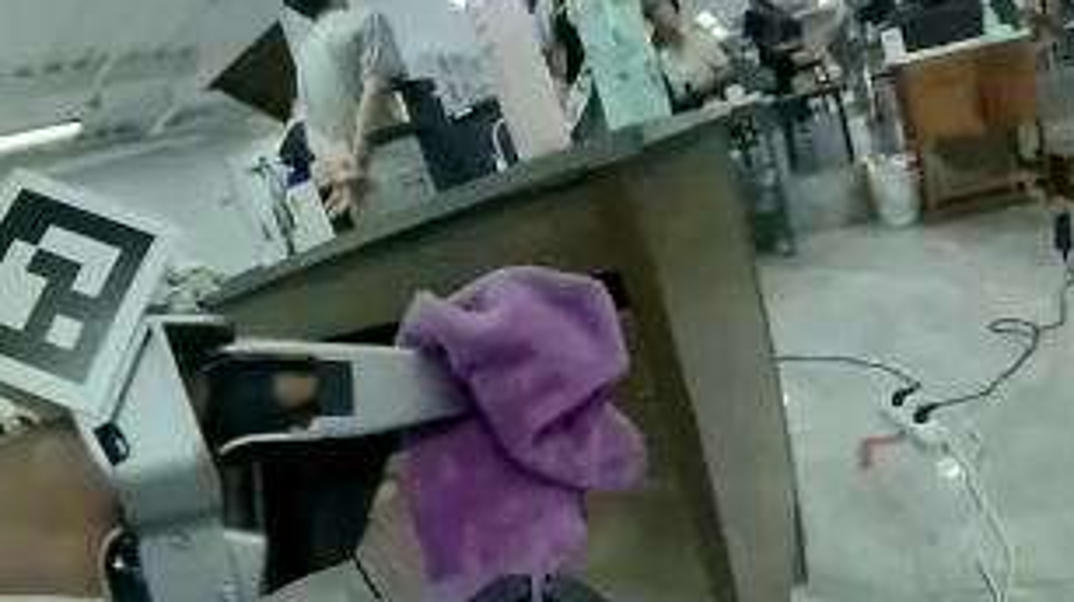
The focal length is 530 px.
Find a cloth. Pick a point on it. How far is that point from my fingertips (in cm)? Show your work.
Where the fingertips would meet: pixel (501, 571), depth ≈ 10.7 cm
Cloth: pixel (519, 404), depth ≈ 19.2 cm
Forward = object depth - fingertip depth = 19.2 - 10.7 = 8.5 cm
Right of the fingertips ≈ 0.2 cm
Down from the fingertips ≈ -2.3 cm
Straight-line distance = sqrt(forward^2 + right^2 + down^2) = sqrt(8.5^2 + 0.2^2 + (-2.3)^2) = 8.8 cm
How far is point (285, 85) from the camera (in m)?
4.284
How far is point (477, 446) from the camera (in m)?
0.210
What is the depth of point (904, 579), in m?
0.694
